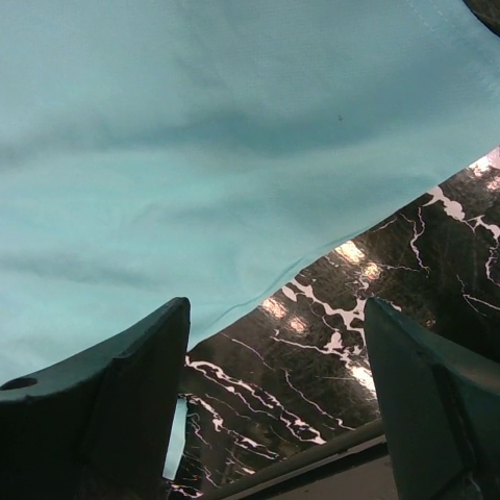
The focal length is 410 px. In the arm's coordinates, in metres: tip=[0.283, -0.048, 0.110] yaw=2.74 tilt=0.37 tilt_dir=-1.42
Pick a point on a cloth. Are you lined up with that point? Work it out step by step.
Cloth: at (147, 151)
Where the gripper would land: (311, 196)
Offset right in the picture ≈ -0.095 m
Offset up in the picture ≈ 0.023 m
Picture right, in the arm's axes = (cos(yaw), sin(yaw)) = (cos(2.74), sin(2.74)) = (-0.920, 0.391)
Picture up, in the arm's axes = (-sin(yaw), cos(yaw)) = (-0.391, -0.920)
Move = offset right × picture right + offset up × picture up = -0.095 × (-0.920, 0.391) + 0.023 × (-0.391, -0.920) = (0.078, -0.058) m
Goal = tip + move = (0.283, -0.048) + (0.078, -0.058) = (0.361, -0.106) m
Distance to move = √(0.078² + (-0.058)²) = 0.097 m
Lined up (within 0.02 m)? 0.097 ≥ 0.02, so no
